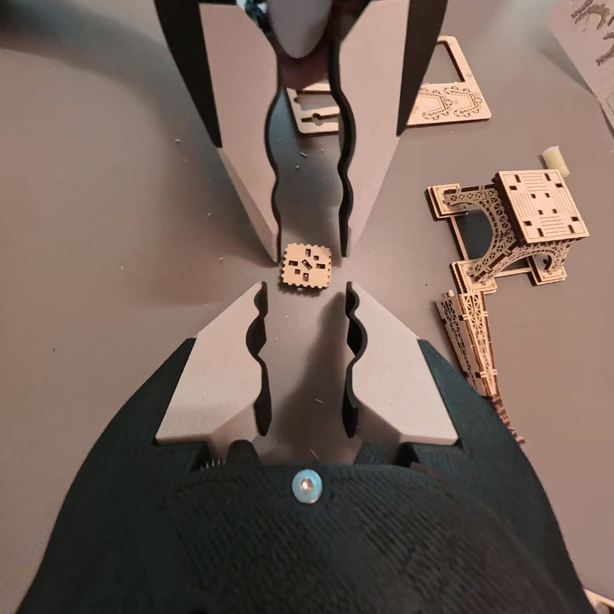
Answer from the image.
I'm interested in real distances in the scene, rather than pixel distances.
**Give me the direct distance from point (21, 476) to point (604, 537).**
12.1in.

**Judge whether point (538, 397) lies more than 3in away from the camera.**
Yes.

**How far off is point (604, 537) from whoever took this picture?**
5.8in.

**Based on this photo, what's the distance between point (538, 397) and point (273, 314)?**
6.9in.

